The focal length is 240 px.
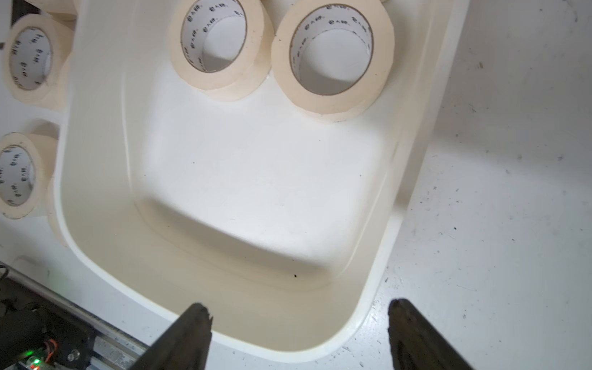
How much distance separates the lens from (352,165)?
26.2cm

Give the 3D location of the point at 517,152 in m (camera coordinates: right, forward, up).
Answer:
(0.210, 0.232, 0.029)

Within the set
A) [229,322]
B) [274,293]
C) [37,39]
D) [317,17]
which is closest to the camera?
[229,322]

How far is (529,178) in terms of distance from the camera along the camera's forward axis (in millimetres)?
230

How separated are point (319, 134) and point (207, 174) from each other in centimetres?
14.5

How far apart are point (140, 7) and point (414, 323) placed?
0.401m

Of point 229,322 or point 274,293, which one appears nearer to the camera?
point 229,322

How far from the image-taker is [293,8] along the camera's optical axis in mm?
237

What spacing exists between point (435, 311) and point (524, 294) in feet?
0.261

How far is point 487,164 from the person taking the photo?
0.237 meters

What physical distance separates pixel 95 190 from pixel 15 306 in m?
0.273

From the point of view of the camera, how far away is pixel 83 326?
345mm

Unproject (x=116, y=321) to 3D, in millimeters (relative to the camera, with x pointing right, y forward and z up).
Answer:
(-252, 338, -179)

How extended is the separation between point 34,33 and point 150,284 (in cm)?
36.7

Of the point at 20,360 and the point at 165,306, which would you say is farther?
the point at 20,360

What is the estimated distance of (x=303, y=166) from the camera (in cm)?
27.4

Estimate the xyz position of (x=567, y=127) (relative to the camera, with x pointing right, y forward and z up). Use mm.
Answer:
(247, 223, 49)

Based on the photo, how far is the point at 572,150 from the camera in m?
0.223

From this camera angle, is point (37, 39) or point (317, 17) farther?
point (37, 39)

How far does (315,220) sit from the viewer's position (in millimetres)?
272

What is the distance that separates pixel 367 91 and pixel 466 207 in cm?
14.5

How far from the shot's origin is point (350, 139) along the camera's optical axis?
0.263 metres

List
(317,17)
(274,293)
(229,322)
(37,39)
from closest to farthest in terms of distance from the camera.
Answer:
(229,322) < (317,17) < (274,293) < (37,39)
